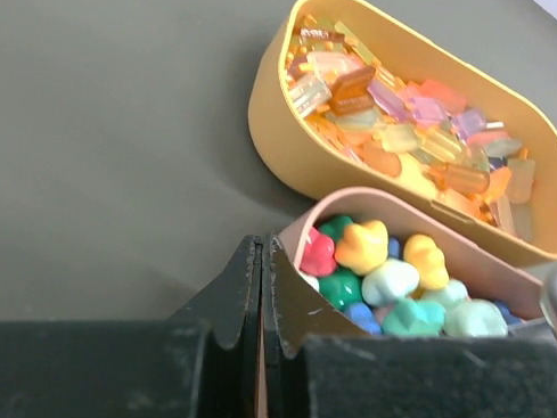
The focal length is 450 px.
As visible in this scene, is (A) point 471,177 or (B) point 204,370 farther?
(A) point 471,177

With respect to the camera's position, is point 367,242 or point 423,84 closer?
point 367,242

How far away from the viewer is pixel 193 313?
84mm

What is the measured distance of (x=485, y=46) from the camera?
0.361 metres

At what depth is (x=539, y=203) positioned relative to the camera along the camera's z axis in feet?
0.887

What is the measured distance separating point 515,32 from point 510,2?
0.041 metres

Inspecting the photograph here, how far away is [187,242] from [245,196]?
3.6cm

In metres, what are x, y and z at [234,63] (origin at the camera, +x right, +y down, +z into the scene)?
(-0.023, -0.076, 0.228)

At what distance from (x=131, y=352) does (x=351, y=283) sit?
152 millimetres

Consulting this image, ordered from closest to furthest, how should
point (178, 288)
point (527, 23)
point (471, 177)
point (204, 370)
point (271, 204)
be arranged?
1. point (204, 370)
2. point (178, 288)
3. point (271, 204)
4. point (471, 177)
5. point (527, 23)

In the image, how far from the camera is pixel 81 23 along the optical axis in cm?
19.4

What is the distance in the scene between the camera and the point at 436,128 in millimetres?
253

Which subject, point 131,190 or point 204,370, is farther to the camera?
point 131,190

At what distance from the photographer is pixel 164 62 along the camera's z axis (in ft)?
0.683

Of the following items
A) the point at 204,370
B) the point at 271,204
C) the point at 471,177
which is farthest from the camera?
the point at 471,177

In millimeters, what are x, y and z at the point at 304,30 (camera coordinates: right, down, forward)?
(13, -88, 215)

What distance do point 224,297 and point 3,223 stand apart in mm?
105

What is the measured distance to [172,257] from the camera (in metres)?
0.177

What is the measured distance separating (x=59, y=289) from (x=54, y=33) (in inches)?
4.41

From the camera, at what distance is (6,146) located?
0.528 feet

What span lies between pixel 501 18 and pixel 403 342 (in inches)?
17.44

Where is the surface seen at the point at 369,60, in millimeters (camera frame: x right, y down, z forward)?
(50, -81, 242)

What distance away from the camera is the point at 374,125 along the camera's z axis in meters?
0.235
